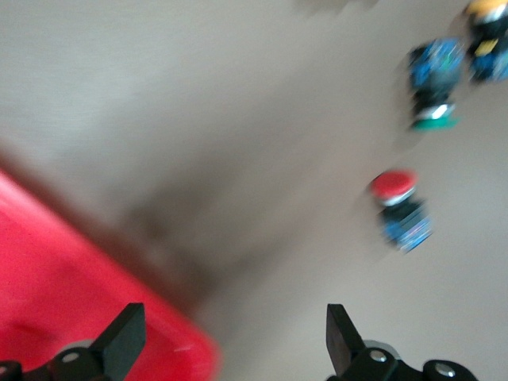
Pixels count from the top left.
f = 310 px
The horizontal direction the red tray at <64, 290> must move in the image to reach the red button at <390, 184> is right.
The vertical direction in the picture that takes the red tray at <64, 290> to the red button at <390, 184> is up.
